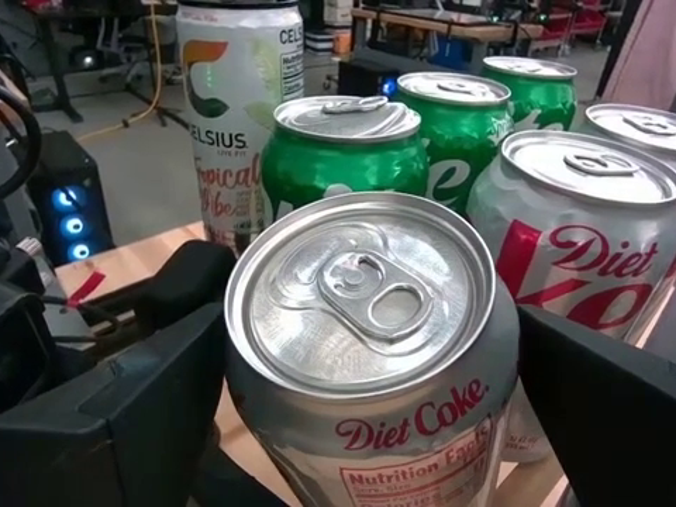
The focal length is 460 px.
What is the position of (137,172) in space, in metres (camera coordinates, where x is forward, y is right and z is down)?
(2.690, -1.187, -0.479)

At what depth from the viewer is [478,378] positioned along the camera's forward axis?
0.086 m

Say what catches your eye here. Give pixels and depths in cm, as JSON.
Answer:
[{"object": "silver Diet Coke can", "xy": [369, 304], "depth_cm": 9.1}]

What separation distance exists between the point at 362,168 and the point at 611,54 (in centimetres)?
491.4

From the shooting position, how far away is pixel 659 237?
131 millimetres

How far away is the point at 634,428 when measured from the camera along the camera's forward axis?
2.74 inches

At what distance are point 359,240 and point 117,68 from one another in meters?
4.375

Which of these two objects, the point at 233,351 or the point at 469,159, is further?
the point at 469,159

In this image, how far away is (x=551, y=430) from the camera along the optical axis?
9.1 cm

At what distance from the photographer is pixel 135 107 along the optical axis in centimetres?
360.2

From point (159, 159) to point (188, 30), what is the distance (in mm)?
2920

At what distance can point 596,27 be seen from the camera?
5714 millimetres

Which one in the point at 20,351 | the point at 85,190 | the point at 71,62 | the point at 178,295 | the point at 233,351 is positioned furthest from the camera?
the point at 71,62

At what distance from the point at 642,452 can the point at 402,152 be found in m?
0.113

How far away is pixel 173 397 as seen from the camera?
0.077 m

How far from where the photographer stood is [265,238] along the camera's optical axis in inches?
4.14

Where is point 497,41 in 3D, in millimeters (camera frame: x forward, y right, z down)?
(2888, 1019, -1353)

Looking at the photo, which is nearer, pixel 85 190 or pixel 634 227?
pixel 634 227
